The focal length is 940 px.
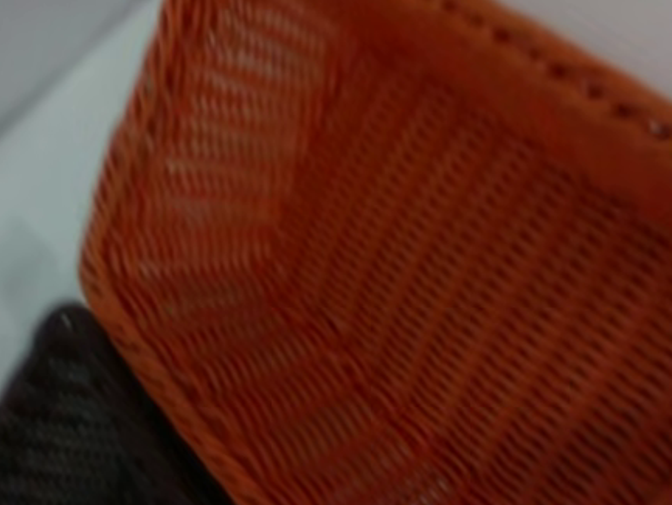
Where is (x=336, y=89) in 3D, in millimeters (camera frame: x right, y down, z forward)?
(0, -76, 442)

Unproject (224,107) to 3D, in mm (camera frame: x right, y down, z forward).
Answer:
(-50, -65, 421)

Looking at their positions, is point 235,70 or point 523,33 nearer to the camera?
point 523,33

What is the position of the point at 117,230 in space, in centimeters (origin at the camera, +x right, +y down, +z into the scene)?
(-10.0, -1.0, 42.7)

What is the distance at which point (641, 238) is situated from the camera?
33.9cm

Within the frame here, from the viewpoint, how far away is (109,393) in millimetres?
397

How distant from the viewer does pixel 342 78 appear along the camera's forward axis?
43.9 centimetres

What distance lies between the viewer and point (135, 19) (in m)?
0.59

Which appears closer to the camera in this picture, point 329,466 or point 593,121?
point 593,121

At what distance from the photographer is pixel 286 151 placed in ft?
1.48

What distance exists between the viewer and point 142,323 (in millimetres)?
415

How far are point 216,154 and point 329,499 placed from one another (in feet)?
0.54

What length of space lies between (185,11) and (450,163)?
12.6cm

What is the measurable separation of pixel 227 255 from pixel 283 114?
75 mm

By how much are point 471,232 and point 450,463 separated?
0.10 meters

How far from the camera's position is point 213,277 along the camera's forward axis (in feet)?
1.49

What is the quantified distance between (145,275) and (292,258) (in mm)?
73

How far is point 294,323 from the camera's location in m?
0.45

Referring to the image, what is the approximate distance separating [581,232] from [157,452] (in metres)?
0.19

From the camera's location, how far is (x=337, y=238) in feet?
1.44

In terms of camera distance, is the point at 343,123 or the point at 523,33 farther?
the point at 343,123
